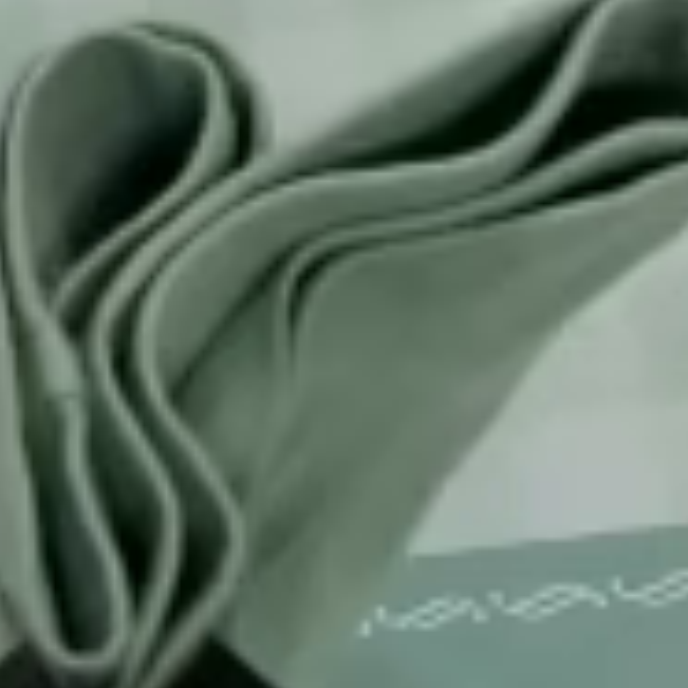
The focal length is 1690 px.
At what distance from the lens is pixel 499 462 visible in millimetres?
527

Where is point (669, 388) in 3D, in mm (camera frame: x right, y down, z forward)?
(95, 13, 524)

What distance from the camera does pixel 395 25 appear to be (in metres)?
0.588

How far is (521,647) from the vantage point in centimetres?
50.6

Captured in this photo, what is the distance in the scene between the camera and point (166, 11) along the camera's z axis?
2.000ft

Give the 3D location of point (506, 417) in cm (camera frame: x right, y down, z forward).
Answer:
(4.9, 2.3, 53.1)

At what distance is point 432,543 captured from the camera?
0.523 metres

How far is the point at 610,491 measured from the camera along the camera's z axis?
0.517 metres

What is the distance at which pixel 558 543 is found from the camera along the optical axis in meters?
0.515

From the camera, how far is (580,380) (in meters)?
0.531

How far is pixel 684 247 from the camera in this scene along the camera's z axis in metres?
0.539

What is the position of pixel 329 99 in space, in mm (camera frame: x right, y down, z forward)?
(-5, -83, 582)
